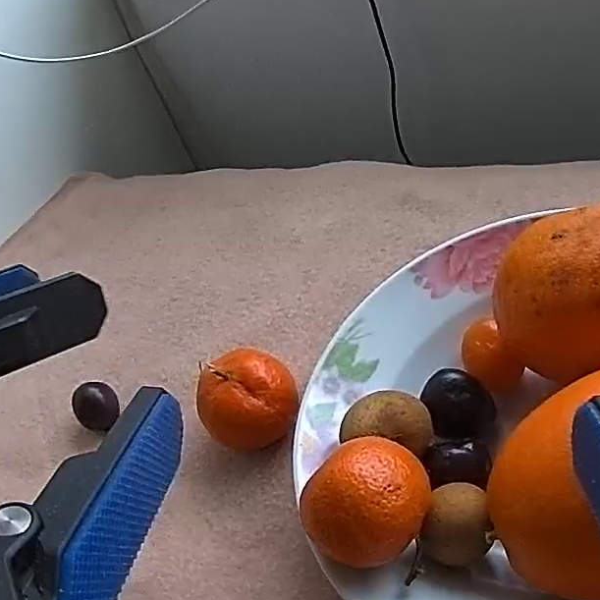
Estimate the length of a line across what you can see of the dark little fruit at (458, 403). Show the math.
Physical size ≈ 2.6 cm
Edge pixels: (444, 369), (473, 438)
Size in pixels = √((473 − 444)² + (438 − 369)²) = 75 px
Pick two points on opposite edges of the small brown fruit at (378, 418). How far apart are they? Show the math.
Physical size ≈ 2.8 cm
Edge pixels: (346, 412), (432, 429)
Size in pixels = √((432 − 346)² + (429 − 412)²) = 88 px
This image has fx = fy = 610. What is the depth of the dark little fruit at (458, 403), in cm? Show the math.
Distance = focal length × physical size ÷ size in pixels = 610 × 2.6 ÷ 75 = 21.1 cm
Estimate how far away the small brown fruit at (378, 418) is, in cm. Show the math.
Distance = focal length × physical size ÷ size in pixels = 610 × 2.8 ÷ 88 = 19.4 cm
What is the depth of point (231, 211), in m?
0.375
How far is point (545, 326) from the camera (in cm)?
16.7
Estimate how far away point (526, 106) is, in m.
0.448
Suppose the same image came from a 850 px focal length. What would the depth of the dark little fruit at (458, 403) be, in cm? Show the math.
Distance = focal length × physical size ÷ size in pixels = 850 × 2.6 ÷ 75 = 29.5 cm
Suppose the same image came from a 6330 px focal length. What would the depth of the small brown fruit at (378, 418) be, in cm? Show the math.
Distance = focal length × physical size ÷ size in pixels = 6330 × 2.8 ÷ 88 = 201.4 cm
